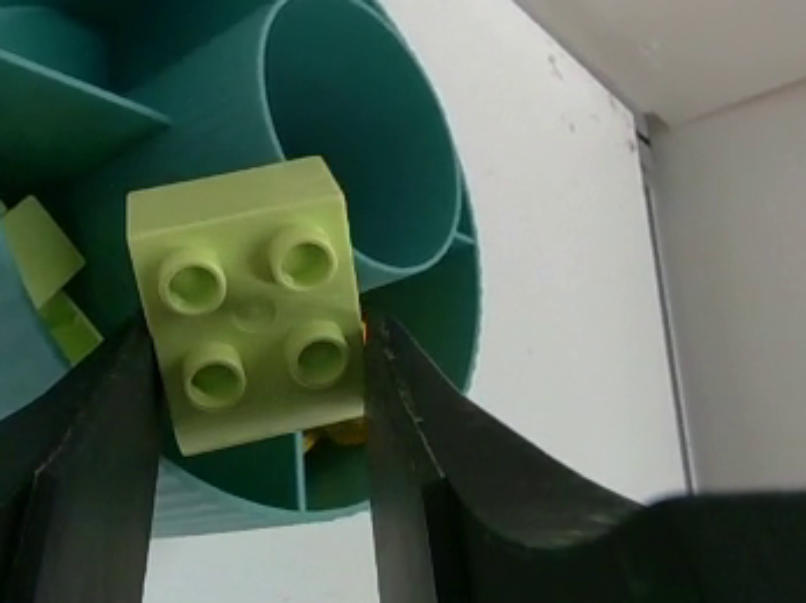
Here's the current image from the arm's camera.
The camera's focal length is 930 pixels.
(1) If we cropped this photo down to only its right half, would the part of the round teal tub at pixel (x=150, y=29) still be in it?
Solution: no
(2) Trimming one side off the image so that the round teal tub at pixel (x=150, y=29) stays in, which side goes, the right or left?
Solution: right
